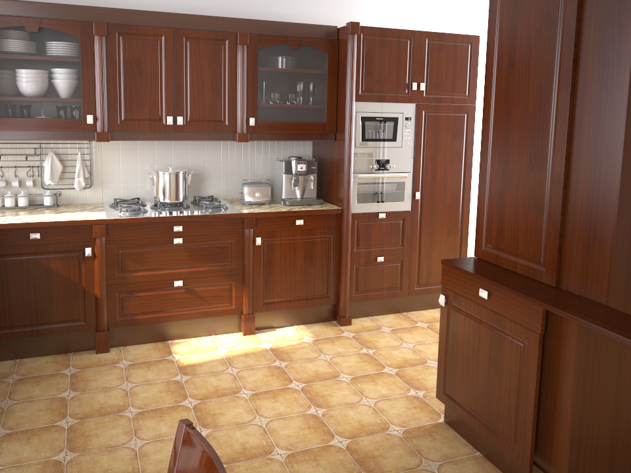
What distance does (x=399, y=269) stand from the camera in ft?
13.8

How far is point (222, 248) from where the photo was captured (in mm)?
3681

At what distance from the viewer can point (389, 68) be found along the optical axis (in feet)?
12.6

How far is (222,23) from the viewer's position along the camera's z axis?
3514 millimetres

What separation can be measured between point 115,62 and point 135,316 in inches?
60.5

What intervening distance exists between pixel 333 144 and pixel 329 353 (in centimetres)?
142

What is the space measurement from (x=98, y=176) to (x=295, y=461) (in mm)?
2357

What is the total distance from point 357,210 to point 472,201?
59.2 inches

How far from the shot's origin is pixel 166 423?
109 inches

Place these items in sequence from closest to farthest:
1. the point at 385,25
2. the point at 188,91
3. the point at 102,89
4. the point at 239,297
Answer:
the point at 102,89
the point at 188,91
the point at 239,297
the point at 385,25

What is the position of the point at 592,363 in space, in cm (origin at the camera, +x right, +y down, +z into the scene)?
(97, 44, 208)

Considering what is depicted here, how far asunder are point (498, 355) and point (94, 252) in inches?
91.0

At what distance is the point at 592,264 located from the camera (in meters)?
2.10

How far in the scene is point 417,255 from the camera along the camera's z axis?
4.25 metres

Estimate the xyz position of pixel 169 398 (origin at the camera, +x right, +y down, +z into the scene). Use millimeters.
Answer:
(-737, 815, 2993)

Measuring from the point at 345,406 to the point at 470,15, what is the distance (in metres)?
3.36

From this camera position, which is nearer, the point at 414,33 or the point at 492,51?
the point at 492,51

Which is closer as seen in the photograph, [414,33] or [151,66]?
[151,66]

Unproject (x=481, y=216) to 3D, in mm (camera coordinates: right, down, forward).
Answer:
(755, -93, 2634)

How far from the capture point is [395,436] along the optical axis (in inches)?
106

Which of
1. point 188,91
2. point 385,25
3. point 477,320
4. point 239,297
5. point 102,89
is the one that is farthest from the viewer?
point 385,25

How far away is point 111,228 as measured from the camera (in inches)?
134

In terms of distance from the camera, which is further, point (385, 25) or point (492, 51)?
point (385, 25)
